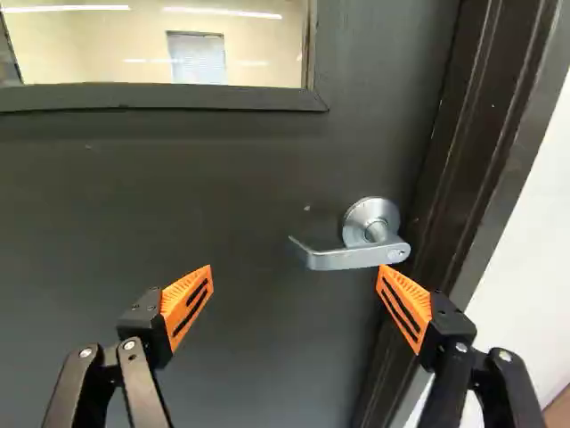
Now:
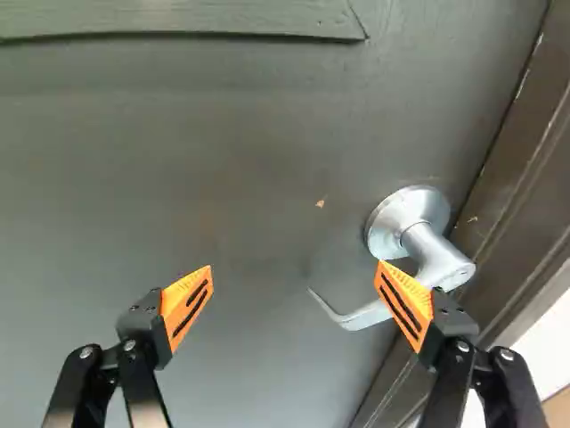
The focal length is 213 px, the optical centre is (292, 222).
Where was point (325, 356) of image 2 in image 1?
[317, 345]
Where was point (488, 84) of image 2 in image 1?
[410, 131]
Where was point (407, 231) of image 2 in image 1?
[369, 227]
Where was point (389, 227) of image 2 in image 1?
[356, 225]
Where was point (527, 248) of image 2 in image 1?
[449, 236]
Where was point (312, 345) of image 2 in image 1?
[305, 333]
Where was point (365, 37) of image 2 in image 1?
[328, 109]
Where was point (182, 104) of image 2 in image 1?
[221, 146]
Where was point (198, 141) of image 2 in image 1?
[229, 166]
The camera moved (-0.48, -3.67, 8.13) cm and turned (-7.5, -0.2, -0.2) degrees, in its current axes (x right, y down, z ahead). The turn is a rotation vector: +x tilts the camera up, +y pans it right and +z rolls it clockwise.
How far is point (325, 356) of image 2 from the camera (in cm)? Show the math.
Same point in image 1: (317, 345)
Lens distortion: small
Without the rotation = (317, 345) rotated by (7.5, 0.2, 0.2) degrees = (316, 310)
Shift in y = 310 - 356 = -46 px
Pixels from centre = 310 - 222 = 88 px
Depth = (focal length · move down - pixels from centre · move ahead) / shift = (213 · (-3.67) - 88 · 8.13) / (-46) = (-781.71 - 715.44) / (-46) = -1497.15 / (-46) = 32.5 cm
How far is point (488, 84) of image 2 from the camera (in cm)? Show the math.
Same point in image 1: (410, 131)
Lens distortion: too large to triangulate
Estimated depth ≈ 15.4 cm
